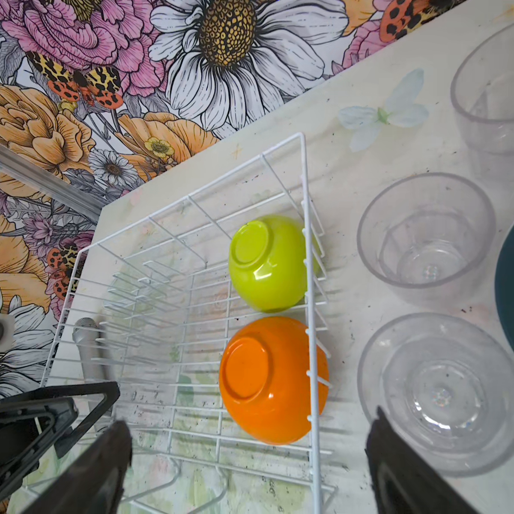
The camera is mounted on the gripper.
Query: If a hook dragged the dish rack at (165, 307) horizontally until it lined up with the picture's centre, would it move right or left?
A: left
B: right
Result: B
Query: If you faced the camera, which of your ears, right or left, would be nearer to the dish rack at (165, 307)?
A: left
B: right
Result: B
